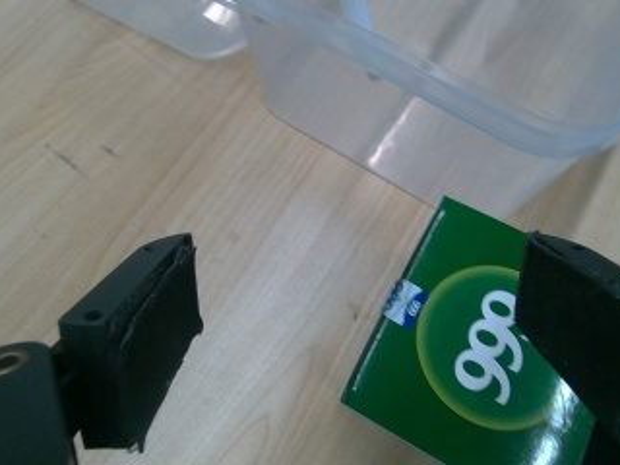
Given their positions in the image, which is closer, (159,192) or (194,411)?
(194,411)

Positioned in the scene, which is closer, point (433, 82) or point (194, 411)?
point (433, 82)

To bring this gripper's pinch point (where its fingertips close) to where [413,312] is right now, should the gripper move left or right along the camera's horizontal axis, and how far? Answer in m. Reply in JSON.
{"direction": "right", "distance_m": 0.026}

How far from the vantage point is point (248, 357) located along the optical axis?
221 millimetres

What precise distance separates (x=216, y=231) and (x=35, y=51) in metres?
0.194

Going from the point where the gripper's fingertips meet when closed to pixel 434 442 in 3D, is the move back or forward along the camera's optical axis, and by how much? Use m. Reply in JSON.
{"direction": "forward", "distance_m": 0.021}

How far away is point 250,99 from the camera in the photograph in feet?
0.900

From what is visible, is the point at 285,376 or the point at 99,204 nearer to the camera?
the point at 285,376

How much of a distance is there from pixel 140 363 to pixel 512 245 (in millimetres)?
135

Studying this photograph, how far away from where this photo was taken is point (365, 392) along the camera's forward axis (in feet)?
0.460

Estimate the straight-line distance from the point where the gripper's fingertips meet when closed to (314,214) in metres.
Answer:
0.134

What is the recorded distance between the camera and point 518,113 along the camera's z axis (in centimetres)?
14.8

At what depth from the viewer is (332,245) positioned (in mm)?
240

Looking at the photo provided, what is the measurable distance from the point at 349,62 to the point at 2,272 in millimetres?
225

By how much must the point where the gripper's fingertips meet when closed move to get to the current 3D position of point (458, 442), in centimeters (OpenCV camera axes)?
(3.7, 6.0, 2.1)

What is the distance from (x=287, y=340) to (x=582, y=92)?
24.5 cm

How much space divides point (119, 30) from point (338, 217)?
0.210 meters

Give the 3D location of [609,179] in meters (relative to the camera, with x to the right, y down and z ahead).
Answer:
(0.179, -0.032, 0.248)

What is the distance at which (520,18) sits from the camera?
0.963ft

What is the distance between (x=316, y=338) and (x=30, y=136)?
8.83 inches

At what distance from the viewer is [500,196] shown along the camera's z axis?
0.695ft

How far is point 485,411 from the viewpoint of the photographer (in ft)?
0.449

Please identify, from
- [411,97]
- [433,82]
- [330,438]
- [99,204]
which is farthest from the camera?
[99,204]

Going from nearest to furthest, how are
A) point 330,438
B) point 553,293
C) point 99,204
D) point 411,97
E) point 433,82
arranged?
point 553,293 → point 433,82 → point 411,97 → point 330,438 → point 99,204

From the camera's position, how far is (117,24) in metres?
0.300

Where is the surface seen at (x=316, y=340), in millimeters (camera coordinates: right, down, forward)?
(4, 57, 223)

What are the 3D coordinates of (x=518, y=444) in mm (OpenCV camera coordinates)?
(67, 68, 134)
